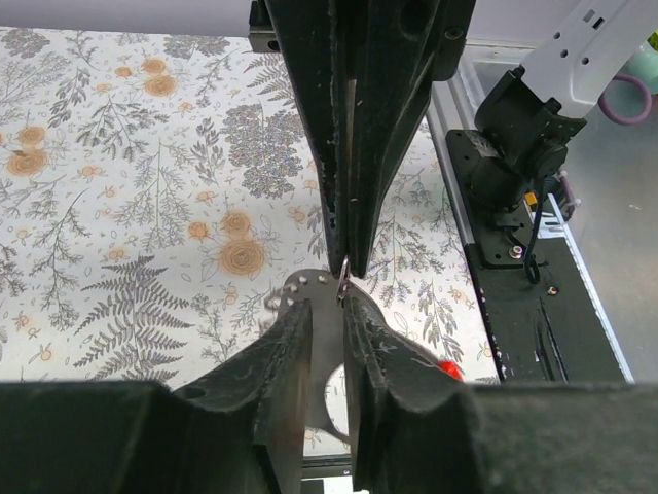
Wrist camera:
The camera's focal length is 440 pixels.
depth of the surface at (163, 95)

56 centimetres

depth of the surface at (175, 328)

40 centimetres

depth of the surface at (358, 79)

12 centimetres

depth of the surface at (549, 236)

50 centimetres

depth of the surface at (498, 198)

48 centimetres

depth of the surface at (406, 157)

54 centimetres

